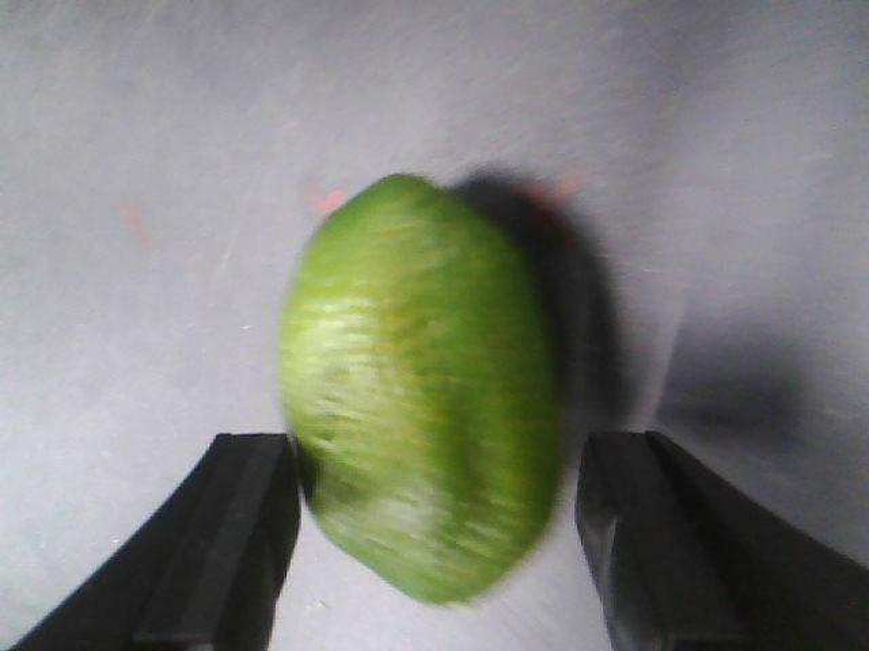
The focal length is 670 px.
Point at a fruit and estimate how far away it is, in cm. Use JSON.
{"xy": [417, 369], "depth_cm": 10.8}
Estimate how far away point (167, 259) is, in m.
0.184
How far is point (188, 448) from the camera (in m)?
0.194
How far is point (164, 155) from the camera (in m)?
0.180
